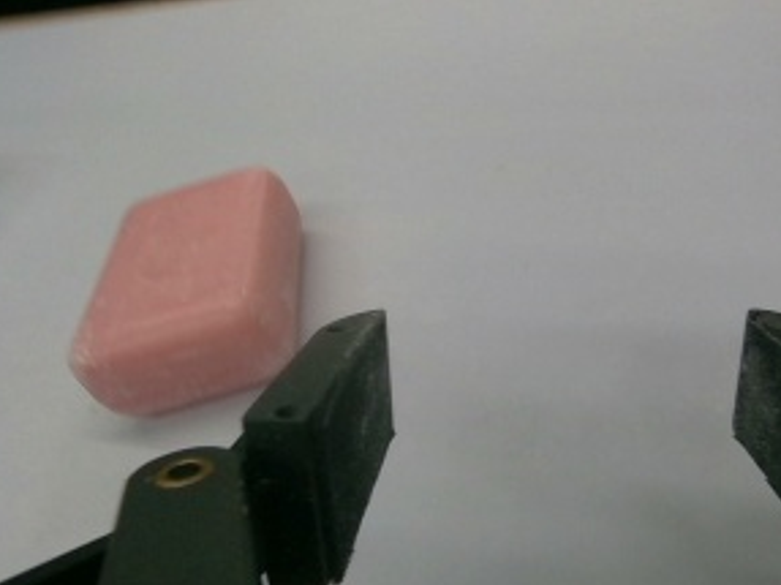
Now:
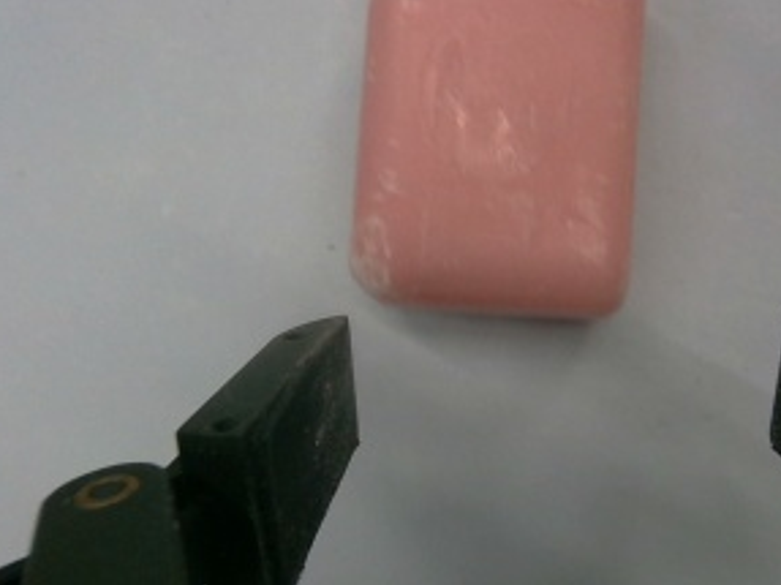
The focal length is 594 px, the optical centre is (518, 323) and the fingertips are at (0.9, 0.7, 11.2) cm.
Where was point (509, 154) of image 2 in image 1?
[180, 264]
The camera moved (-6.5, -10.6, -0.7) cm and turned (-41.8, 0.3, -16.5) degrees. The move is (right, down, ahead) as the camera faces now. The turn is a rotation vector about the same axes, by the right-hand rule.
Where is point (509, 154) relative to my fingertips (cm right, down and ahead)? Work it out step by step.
Same point in image 1: (180, 264)
Lens distortion: small
Without the rotation = (180, 264) rotated by (41.8, -0.3, 16.5) degrees = (112, -511)
Shift in y = -511 - 154 = -665 px
Pixels from centre = -511 - 323 = -834 px
Depth = (focal length * move down - pixels from centre * move ahead) / shift = (594 * (-10.6) - (-834) * (-0.7)) / (-665) = (-6296.4 - 583.8) / (-665) = -6880.2 / (-665) = 10.3 cm
Right of the camera = (x - centre x) * depth / focal length = (509 - 518) * 10.3 / 594 = -0.2 cm
Down from the camera = (y - centre y) * depth / focal length = (154 - 323) * 10.3 / 594 = -2.9 cm
Offset = (right, down, depth) - fingertips = (-0.2, -2.9, 10.3) - (0.9, 0.7, 11.2) = (-1.1, -3.6, -0.9) cm
Between the fingers? no
